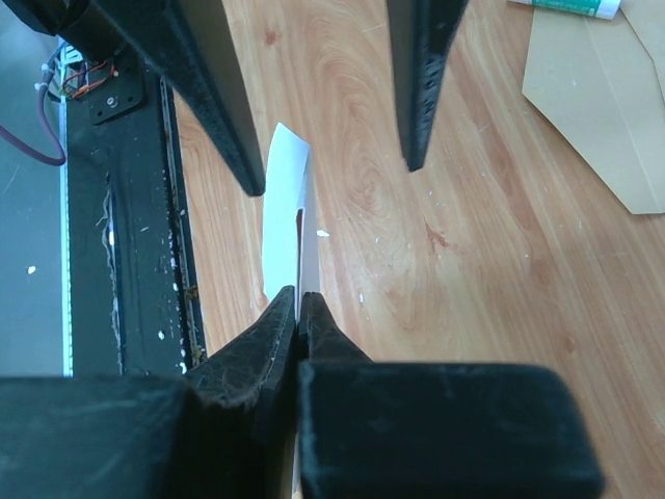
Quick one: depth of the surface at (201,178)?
About 16.3 in.

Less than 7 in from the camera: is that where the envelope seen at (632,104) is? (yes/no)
No.

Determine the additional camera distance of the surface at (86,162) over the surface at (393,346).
About 5.5 in.

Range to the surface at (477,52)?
About 14.3 in.

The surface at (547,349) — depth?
About 11.5 in.

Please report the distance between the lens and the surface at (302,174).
About 6.4 in.

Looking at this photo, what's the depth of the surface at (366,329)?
About 13.0 in.

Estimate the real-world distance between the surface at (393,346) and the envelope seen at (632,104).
About 9.4 in.

